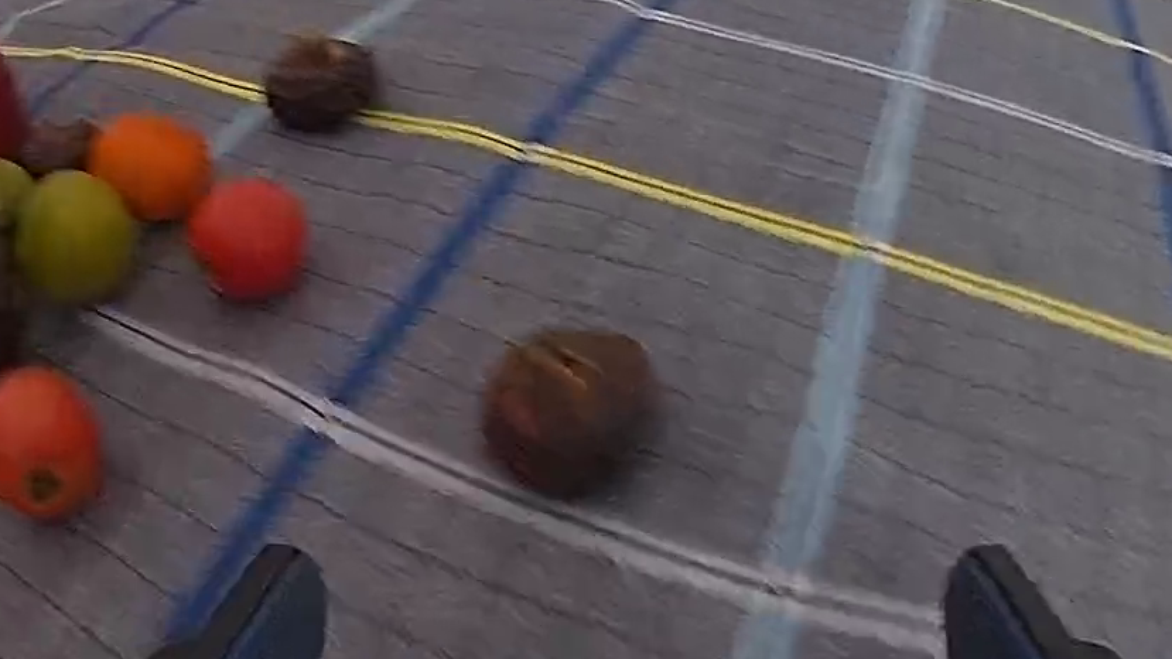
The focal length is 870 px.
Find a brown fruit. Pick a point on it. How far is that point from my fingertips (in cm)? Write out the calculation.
Where the fingertips would meet: pixel (641, 560), depth ≈ 12.9 cm
Brown fruit: pixel (573, 395), depth ≈ 16.9 cm
Forward = object depth − fingertip depth = 16.9 − 12.9 = 4.0 cm
Right of the fingertips ≈ -1.3 cm
Down from the fingertips ≈ -2.2 cm
Straight-line distance = √(forward² + right² + down²) = √(4.0² + (-1.3)² + (-2.2)²) = 4.7 cm
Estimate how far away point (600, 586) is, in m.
0.162
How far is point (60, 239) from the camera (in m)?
0.189
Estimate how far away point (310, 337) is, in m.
0.204
